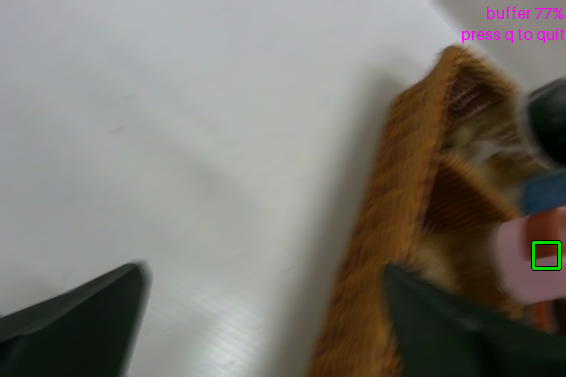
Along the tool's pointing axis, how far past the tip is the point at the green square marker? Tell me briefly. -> Estimated 0.032 metres.
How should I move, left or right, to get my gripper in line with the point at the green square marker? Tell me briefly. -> Right, that's it.
